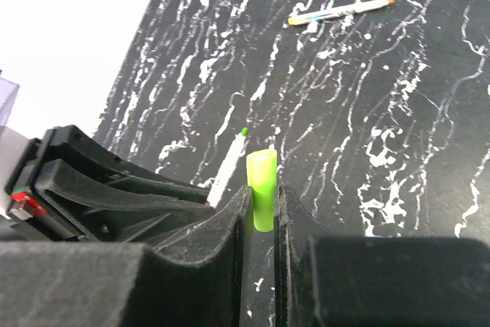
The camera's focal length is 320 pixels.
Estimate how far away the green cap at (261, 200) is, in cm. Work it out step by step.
Actual size ≈ 3.8 cm
Edges: (261, 150), (261, 231)
Size in pixels = 231 - 150 = 81 px
Depth = focal length * actual size / size in pixels = 320 * 3.8 / 81 = 15.0 cm
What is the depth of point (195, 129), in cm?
47.9
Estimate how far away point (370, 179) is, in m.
0.32
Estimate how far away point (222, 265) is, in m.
0.07
